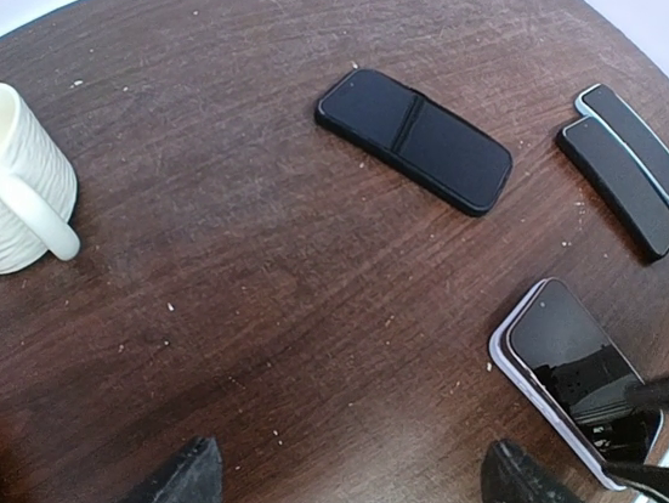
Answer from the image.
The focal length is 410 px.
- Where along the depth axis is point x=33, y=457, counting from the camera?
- The depth is 17.4 cm.
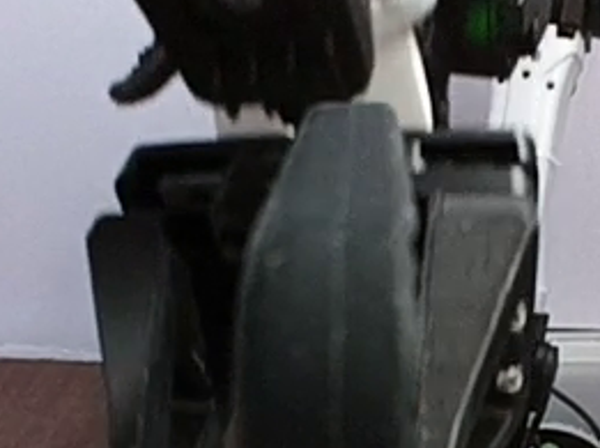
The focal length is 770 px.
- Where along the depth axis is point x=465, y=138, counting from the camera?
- The depth is 17.3 cm.
